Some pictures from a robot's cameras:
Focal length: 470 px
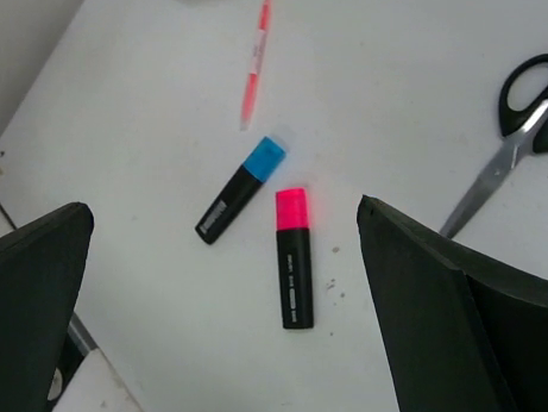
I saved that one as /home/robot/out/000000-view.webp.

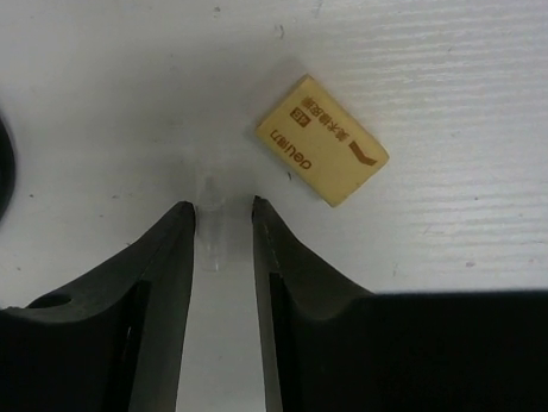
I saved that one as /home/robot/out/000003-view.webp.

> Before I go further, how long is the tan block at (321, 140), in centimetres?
Approx. 3.3cm.
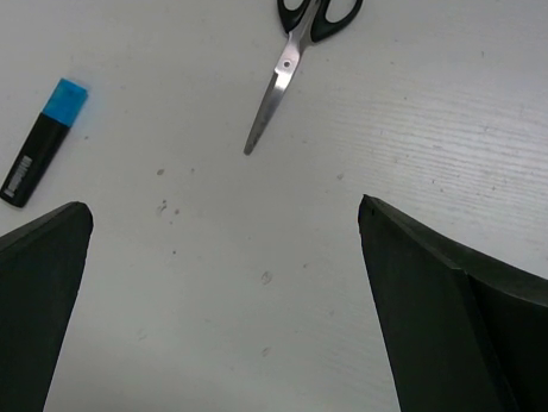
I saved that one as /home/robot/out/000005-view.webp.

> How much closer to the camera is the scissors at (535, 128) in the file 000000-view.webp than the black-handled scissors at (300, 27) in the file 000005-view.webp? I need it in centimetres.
5.2cm.
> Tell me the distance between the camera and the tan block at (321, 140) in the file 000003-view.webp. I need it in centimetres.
Approx. 12.9cm.
